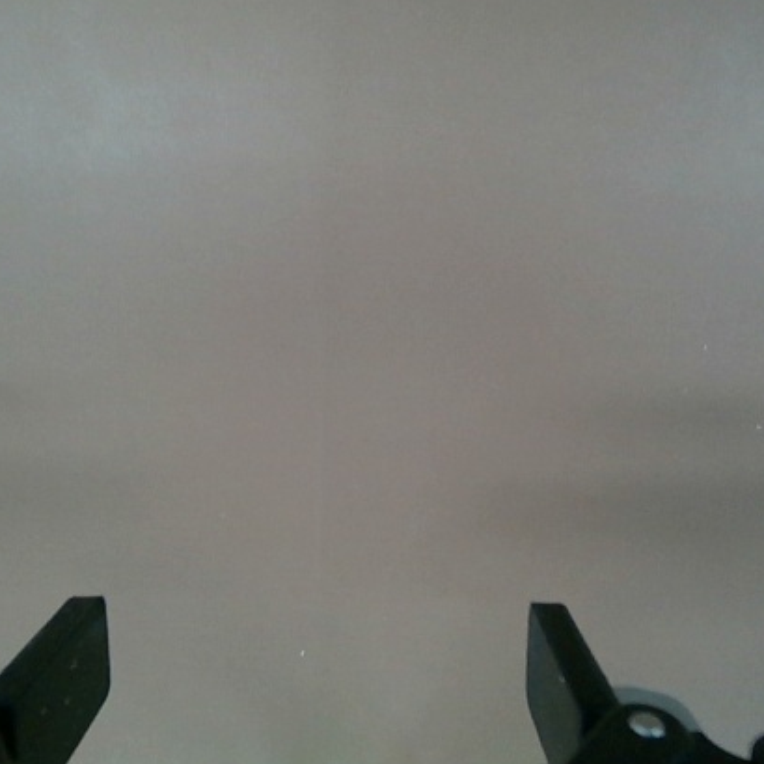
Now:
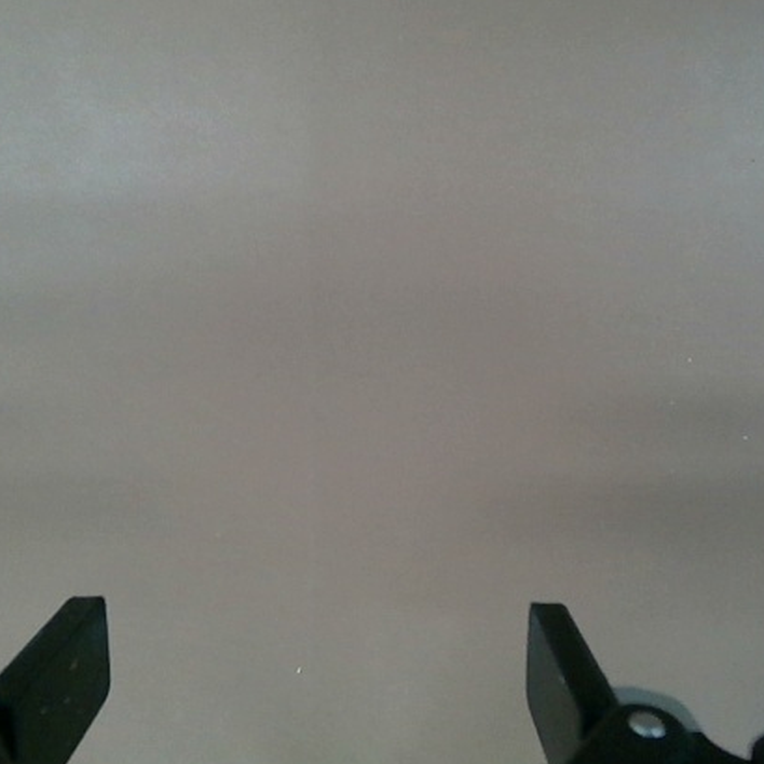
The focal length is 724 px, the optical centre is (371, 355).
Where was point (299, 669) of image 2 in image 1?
[302, 655]
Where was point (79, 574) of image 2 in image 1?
[80, 559]
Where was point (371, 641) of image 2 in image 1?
[376, 628]
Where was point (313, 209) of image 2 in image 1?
[327, 187]
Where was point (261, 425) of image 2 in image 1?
[269, 406]
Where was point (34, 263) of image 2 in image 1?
[41, 236]
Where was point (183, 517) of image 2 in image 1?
[188, 498]
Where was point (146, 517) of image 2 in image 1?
[150, 497]
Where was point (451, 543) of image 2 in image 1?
[459, 529]
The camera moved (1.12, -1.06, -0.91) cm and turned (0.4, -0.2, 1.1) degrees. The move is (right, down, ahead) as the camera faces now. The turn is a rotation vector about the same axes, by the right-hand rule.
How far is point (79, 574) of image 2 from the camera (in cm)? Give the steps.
Match in image 1: (80, 559)
Lens distortion: small
Corrected for the turn = (80, 559) rotated by (-0.4, 0.2, -1.1) degrees = (86, 570)
Parallax in x = 86 - 79 = 7 px, too small to triangulate
Estimated depth ~ 63.8 cm
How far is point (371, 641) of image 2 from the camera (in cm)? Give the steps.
Match in image 1: (376, 628)
Lens distortion: small
Corrected for the turn = (376, 628) rotated by (-0.4, 0.2, -1.1) degrees = (384, 634)
Parallax in x = 384 - 371 = 13 px
Pixels from centre = 384 - 371 = 13 px
Depth = (focal length * move right - pixels from centre * move ahead) / parallax = (724 * 1.12 - 13 * (-0.91)) / 13 = (810.88 - (-11.83)) / 13 = 822.71 / 13 = 63.3 cm
